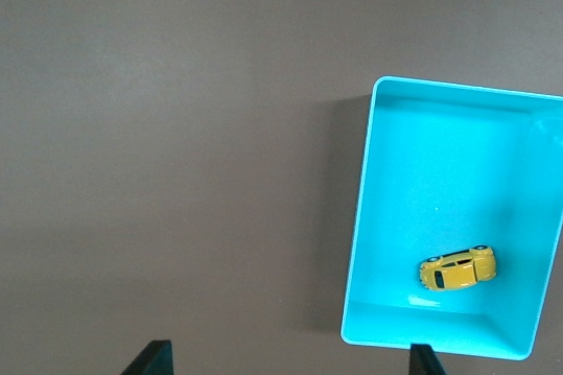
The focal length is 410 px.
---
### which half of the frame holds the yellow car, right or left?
right

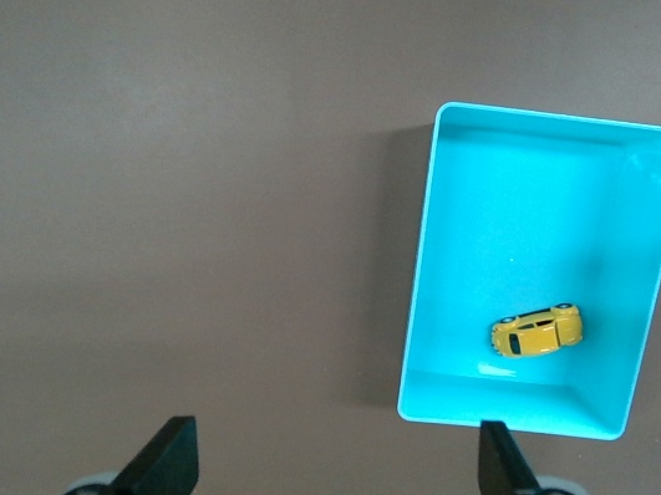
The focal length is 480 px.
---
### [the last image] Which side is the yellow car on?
right

